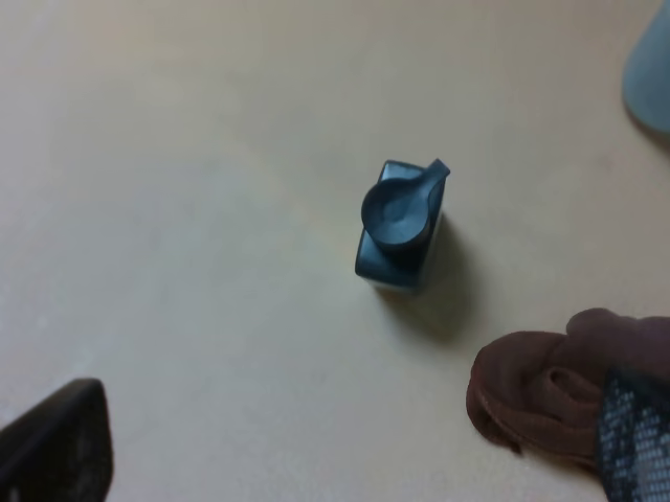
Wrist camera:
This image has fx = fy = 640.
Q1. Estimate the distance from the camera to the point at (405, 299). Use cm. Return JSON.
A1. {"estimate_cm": 41.1}

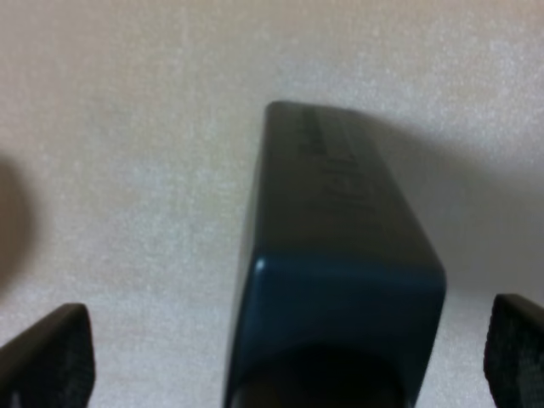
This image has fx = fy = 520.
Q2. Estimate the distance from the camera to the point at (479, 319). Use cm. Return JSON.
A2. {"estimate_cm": 21.0}

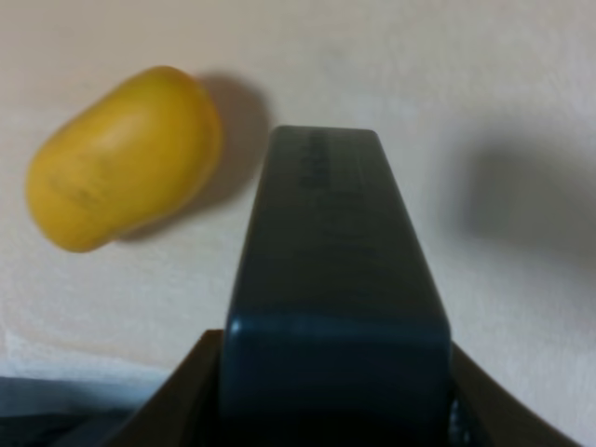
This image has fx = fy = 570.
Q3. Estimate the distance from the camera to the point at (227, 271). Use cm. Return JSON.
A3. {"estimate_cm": 32.3}

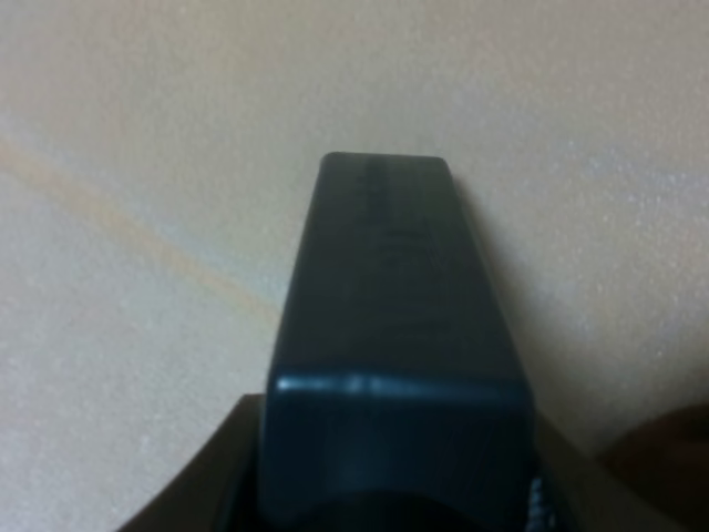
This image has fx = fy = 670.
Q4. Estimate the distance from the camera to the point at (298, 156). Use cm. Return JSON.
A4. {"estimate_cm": 18.1}

